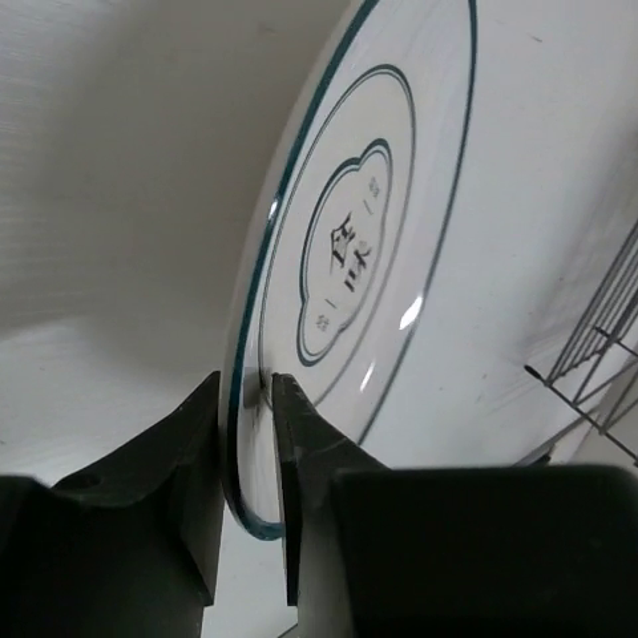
**Question:** Is a green-banded plate visible? Write 1 for yes and 0 for no.
**Answer:** 1

